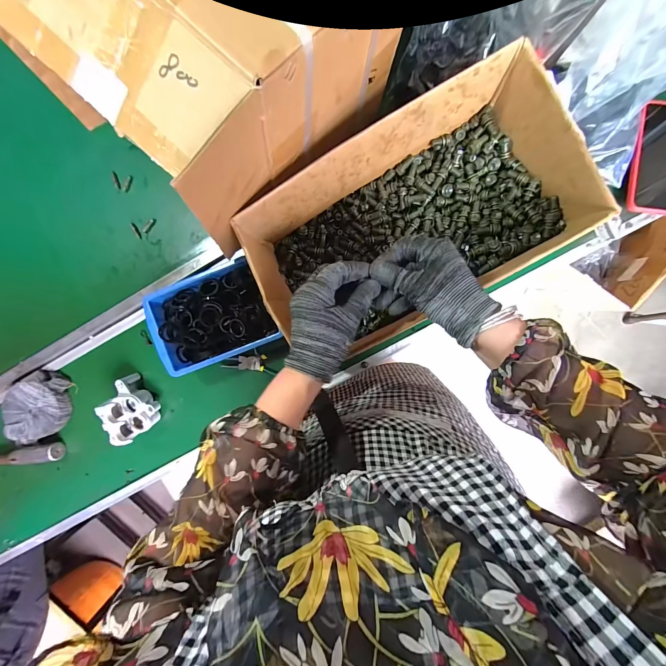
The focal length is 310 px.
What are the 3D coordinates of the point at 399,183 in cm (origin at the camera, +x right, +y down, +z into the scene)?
(9.7, -21.9, 45.2)

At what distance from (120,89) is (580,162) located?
18.91 inches

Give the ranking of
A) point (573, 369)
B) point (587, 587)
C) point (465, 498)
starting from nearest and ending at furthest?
point (587, 587) < point (465, 498) < point (573, 369)

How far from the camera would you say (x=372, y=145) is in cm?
37.9

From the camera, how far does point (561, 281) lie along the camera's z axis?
1.222 metres

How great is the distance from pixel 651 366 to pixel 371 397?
130.6cm

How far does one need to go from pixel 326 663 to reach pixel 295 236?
18.00 inches

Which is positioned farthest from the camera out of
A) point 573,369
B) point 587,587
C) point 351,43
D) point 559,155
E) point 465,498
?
point 559,155

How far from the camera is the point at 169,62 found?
274 millimetres

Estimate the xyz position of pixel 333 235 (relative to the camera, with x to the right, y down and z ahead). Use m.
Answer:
(0.002, -0.153, 0.483)

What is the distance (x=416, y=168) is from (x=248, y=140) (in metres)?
0.252

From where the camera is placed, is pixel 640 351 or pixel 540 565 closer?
pixel 540 565

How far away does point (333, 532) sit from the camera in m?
0.189

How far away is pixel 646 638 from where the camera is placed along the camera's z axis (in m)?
0.130

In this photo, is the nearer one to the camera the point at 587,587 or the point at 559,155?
the point at 587,587

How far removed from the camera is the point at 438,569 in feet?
0.497

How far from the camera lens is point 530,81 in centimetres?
34.7

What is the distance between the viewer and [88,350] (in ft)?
1.851

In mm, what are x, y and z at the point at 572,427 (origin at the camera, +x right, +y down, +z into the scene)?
(205, 81, 264)

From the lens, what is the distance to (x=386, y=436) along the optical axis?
0.354m

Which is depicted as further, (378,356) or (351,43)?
(378,356)

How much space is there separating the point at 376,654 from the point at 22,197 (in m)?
0.800

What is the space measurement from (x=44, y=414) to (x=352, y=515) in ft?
2.042
